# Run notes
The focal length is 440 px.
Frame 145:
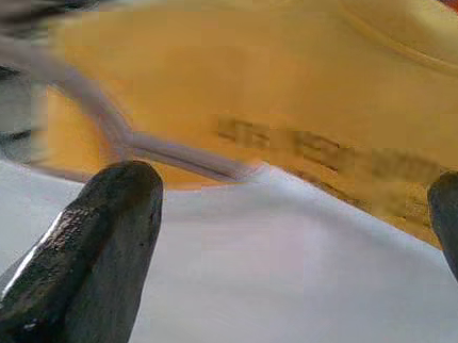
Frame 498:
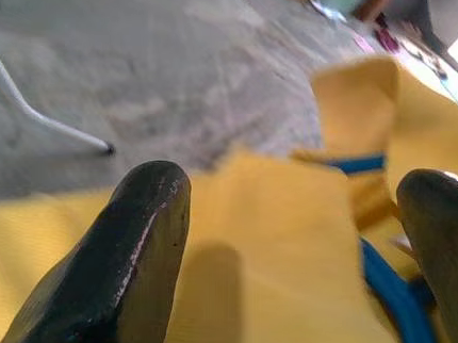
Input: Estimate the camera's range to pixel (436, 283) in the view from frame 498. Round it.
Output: 8 cm
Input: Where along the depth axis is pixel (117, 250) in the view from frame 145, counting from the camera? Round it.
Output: 7 cm
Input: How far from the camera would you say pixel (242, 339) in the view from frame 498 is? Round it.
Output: 10 cm
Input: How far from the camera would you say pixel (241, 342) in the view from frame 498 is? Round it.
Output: 10 cm
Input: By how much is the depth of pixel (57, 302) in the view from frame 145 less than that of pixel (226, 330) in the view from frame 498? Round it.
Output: 4 cm
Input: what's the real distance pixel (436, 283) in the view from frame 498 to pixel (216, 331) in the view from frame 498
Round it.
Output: 5 cm
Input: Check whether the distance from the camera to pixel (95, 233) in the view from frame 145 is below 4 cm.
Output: No
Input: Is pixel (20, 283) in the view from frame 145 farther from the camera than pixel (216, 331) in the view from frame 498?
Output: No
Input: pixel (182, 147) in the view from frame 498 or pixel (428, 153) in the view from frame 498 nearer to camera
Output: Pixel (428, 153) in the view from frame 498
